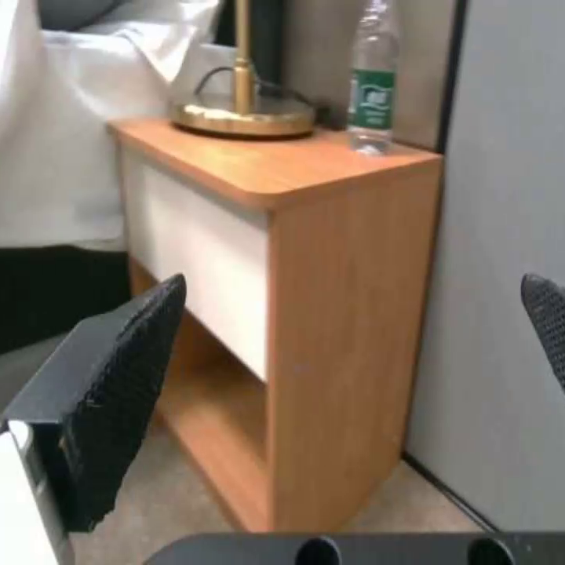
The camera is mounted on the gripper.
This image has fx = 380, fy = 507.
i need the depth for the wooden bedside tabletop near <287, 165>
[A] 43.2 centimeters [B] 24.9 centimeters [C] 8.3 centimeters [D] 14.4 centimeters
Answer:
[A] 43.2 centimeters
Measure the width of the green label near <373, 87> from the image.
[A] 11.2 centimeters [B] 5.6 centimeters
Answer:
[B] 5.6 centimeters
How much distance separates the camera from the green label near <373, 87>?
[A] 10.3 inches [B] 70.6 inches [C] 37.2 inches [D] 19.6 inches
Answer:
[D] 19.6 inches
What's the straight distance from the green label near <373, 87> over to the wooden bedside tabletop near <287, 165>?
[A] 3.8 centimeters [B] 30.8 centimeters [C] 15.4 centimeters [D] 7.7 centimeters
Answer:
[C] 15.4 centimeters
